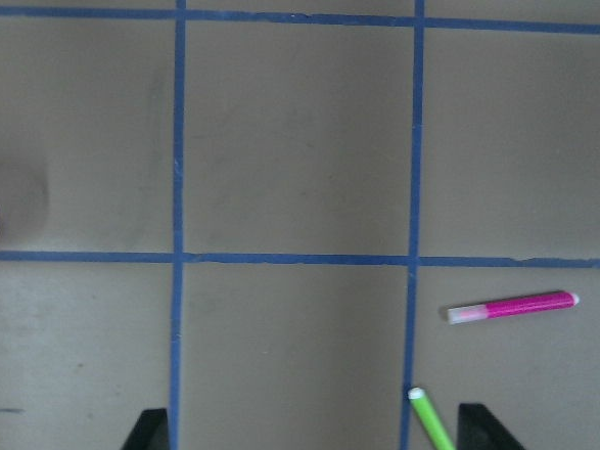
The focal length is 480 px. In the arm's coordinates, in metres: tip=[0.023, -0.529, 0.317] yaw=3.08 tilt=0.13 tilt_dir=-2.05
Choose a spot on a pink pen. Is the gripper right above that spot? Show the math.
Pink pen: pixel (562, 299)
Where the gripper would land: (271, 306)
Error right in the image ≈ 0.300 m
Error up in the image ≈ 0.000 m
Image right, in the arm's axes = (cos(yaw), sin(yaw)) = (cos(3.08), sin(3.08)) = (-0.998, 0.062)
Image up, in the arm's axes = (-sin(yaw), cos(yaw)) = (-0.062, -0.998)
Move = error right × image right + error up × image up = 0.300 × (-0.998, 0.062) + 0.000 × (-0.062, -0.998) = (-0.299, 0.019) m
Target = tip + move = (0.023, -0.529) + (-0.299, 0.019) = (-0.276, -0.510) m
Length of the move = √((-0.299)² + 0.019²) = 0.300 m
Lined up (within 0.02 m)? 0.300 ≥ 0.02, so no
